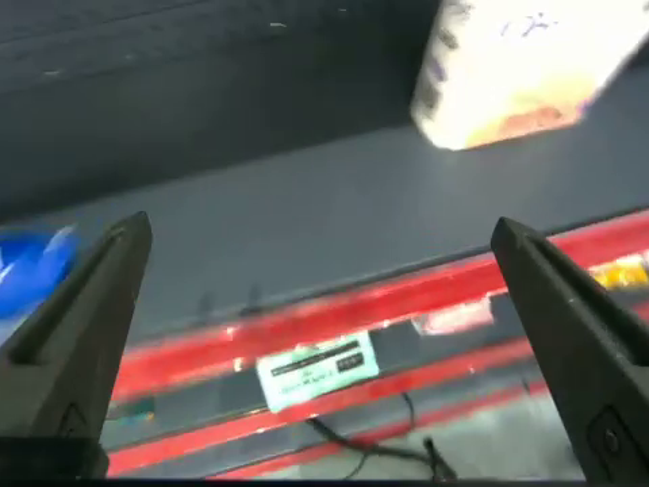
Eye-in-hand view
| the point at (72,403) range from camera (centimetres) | 7.4 |
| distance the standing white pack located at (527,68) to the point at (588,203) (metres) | 0.121 |
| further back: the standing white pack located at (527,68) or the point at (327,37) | point at (327,37) |
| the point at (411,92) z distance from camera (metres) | 0.427 |
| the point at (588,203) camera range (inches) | 14.3 |
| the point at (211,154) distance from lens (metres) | 0.403 |
